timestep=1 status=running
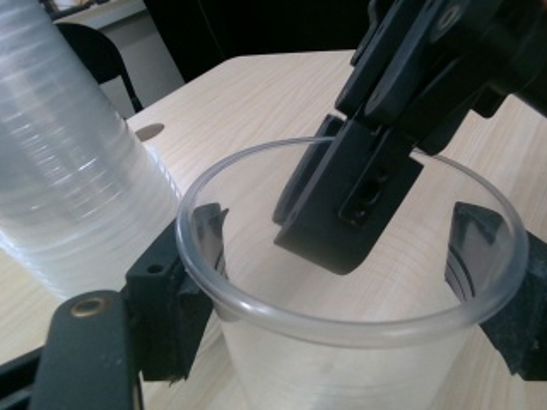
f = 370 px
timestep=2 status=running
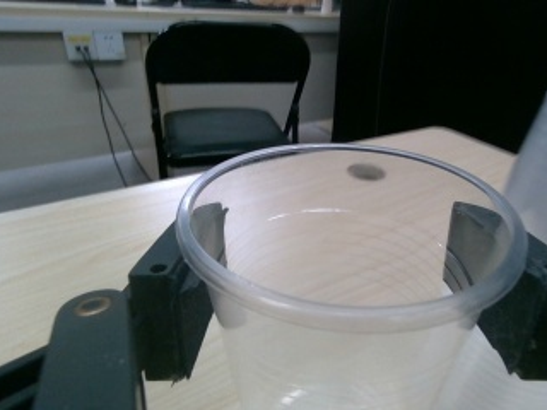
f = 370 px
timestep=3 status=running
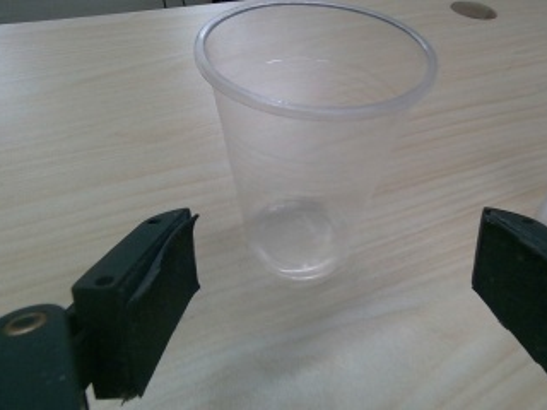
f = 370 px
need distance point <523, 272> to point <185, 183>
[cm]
16.6 cm.
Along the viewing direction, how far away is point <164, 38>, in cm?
30.7 cm.
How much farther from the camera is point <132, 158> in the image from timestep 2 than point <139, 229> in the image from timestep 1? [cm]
127.2 cm.
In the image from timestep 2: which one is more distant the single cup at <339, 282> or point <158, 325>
The single cup at <339, 282>.
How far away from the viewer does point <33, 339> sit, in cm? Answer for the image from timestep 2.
24.3 cm.
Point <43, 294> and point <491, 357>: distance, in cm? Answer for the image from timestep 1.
28.5 cm.
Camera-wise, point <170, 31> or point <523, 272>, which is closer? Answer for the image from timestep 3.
Point <523, 272>.
